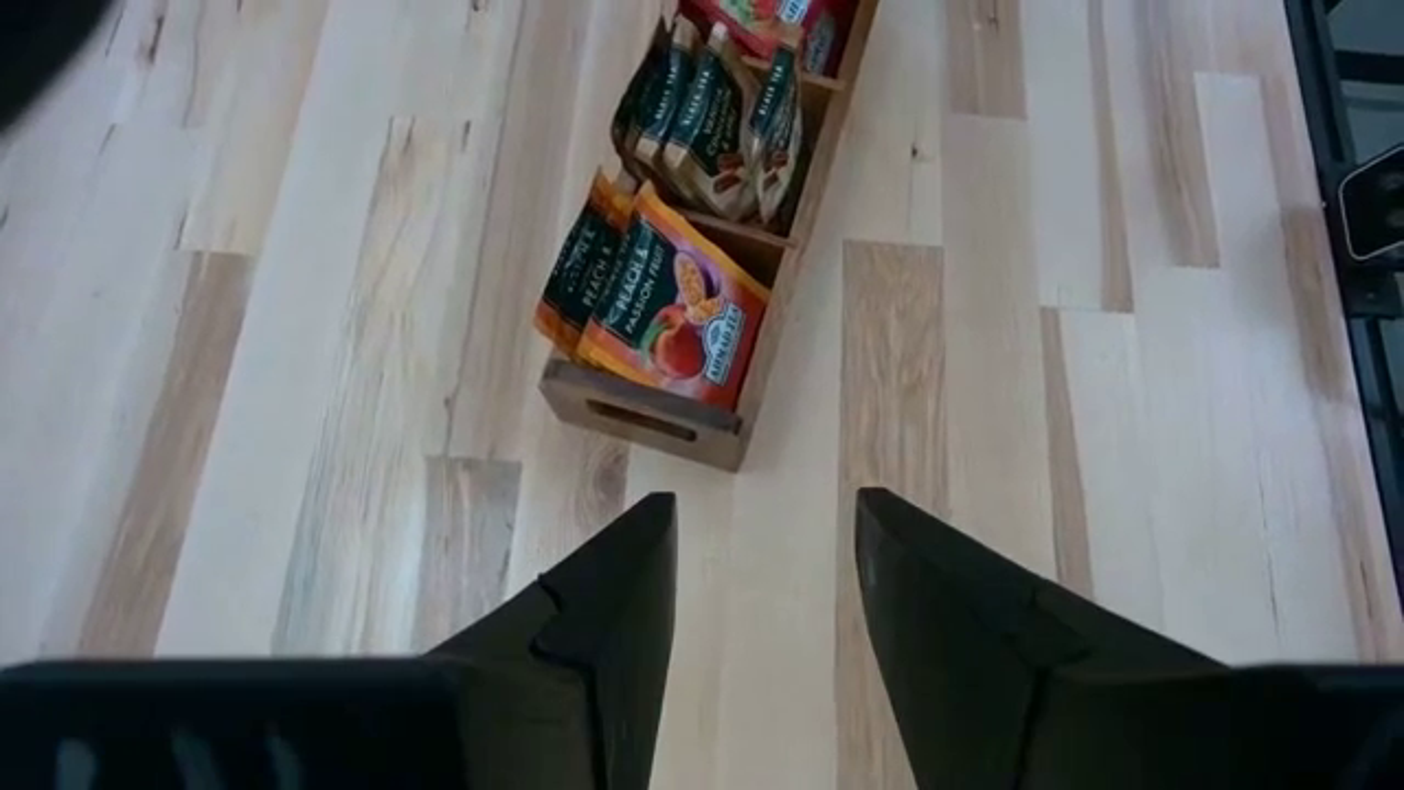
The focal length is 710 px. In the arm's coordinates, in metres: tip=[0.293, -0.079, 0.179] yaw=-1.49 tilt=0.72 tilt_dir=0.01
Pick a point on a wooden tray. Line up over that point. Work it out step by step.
Wooden tray: at (646, 413)
Where the gripper would land: (706, 617)
Offset right in the picture ≈ -0.024 m
Offset up in the picture ≈ 0.062 m
Picture right, in the arm's axes = (cos(yaw), sin(yaw)) = (cos(-1.49), sin(-1.49)) = (0.081, -0.997)
Picture up, in the arm's axes = (-sin(yaw), cos(yaw)) = (0.997, 0.081)
Move = offset right * picture right + offset up * picture up = -0.024 * (0.081, -0.997) + 0.062 * (0.997, 0.081) = (0.060, 0.029) m
New position = tip + move = (0.293, -0.079) + (0.060, 0.029) = (0.353, -0.050) m
Distance to move = sqrt(0.060^2 + 0.029^2) = 0.067 m
Lined up before moving (within 0.02 m)? 0.067 >= 0.02, so no
